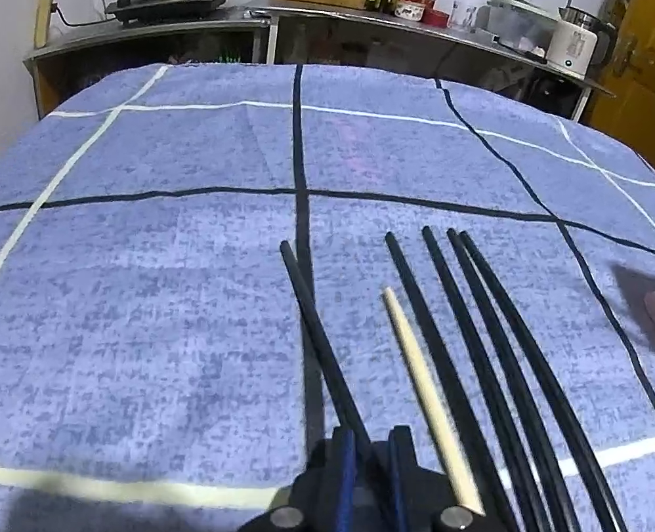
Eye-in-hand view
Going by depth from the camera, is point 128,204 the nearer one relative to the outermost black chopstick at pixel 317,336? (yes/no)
No
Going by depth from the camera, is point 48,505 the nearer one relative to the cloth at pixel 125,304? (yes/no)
Yes
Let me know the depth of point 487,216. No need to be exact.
Roughly 23cm
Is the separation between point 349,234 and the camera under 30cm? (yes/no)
Yes
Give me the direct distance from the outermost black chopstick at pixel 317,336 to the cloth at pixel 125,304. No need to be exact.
Roughly 8cm
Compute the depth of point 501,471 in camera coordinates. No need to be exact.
Roughly 11cm
